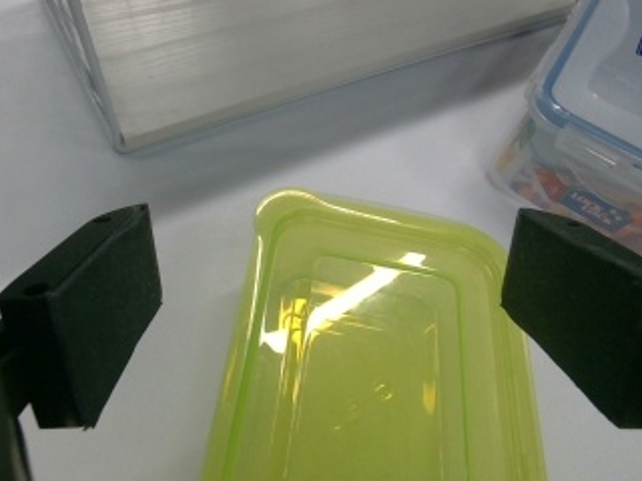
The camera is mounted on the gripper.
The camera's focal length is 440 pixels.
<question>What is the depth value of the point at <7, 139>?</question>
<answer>The point at <7, 139> sits about 23.0 centimetres away.</answer>
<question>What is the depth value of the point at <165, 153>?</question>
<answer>The point at <165, 153> sits about 24.5 centimetres away.</answer>
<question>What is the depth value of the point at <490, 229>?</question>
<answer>The point at <490, 229> sits about 25.9 centimetres away.</answer>
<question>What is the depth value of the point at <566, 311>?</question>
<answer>The point at <566, 311> sits about 9.2 centimetres away.</answer>
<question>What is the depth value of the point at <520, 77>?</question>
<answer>The point at <520, 77> sits about 33.8 centimetres away.</answer>
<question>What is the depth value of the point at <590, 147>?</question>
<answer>The point at <590, 147> sits about 21.0 centimetres away.</answer>
